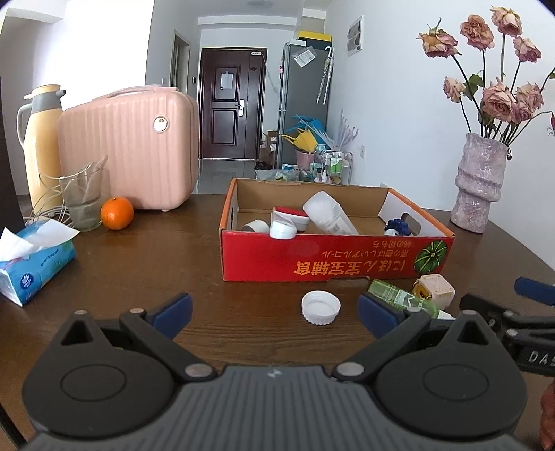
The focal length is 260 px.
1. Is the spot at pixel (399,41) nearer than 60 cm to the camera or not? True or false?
False.
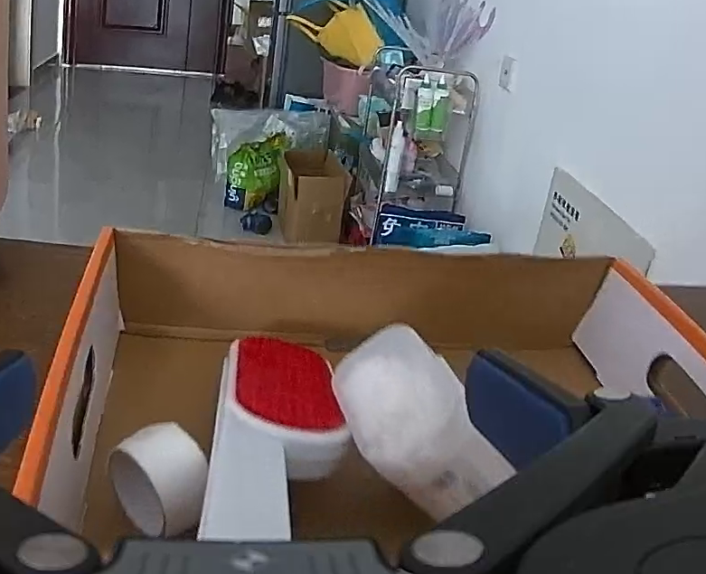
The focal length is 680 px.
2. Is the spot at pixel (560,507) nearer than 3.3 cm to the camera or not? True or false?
False.
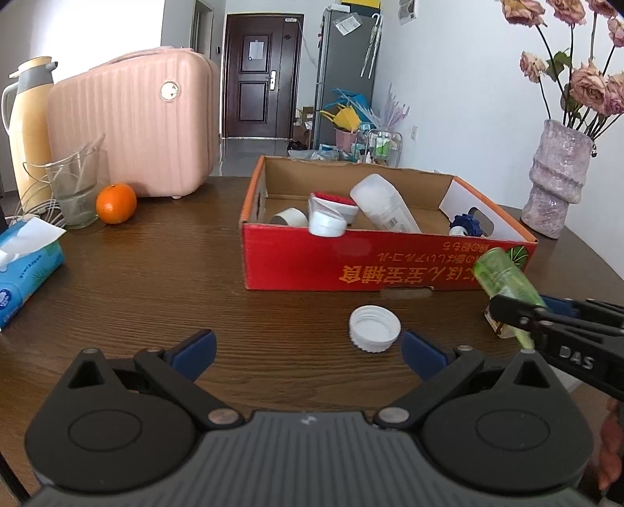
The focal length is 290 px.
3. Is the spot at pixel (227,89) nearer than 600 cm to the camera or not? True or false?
True.
